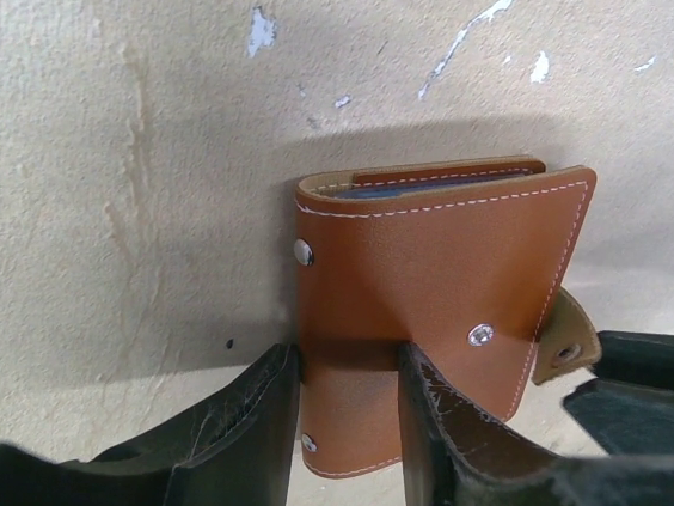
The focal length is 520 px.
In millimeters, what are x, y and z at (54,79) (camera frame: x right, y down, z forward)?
(-50, -31, 95)

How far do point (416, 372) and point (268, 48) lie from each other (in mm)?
74

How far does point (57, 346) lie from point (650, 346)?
154 mm

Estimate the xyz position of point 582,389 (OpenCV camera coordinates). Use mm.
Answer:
(64, 36, 129)

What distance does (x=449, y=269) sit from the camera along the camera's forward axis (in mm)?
131

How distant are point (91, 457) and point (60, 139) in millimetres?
95

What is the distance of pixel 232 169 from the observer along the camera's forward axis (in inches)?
4.54

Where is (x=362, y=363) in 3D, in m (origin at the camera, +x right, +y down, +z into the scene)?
(0.007, 0.030, 0.141)

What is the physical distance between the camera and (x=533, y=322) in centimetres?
15.7

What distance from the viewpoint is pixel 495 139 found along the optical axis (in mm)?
135

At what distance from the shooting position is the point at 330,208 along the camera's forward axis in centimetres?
11.1

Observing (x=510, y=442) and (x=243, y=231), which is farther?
(x=243, y=231)

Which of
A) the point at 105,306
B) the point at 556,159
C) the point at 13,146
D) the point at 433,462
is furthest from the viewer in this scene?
the point at 556,159

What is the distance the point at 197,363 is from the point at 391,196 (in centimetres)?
7.2

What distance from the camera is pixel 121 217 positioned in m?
0.11

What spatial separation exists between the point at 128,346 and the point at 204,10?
8.2 cm

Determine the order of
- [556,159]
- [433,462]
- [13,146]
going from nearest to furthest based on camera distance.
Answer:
1. [433,462]
2. [13,146]
3. [556,159]

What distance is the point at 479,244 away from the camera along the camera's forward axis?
12.9 cm

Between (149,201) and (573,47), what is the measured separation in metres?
0.11

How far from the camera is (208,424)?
0.09 m

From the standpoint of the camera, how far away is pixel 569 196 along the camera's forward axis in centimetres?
13.1

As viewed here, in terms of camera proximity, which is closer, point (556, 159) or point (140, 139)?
point (140, 139)

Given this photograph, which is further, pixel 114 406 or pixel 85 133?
pixel 114 406
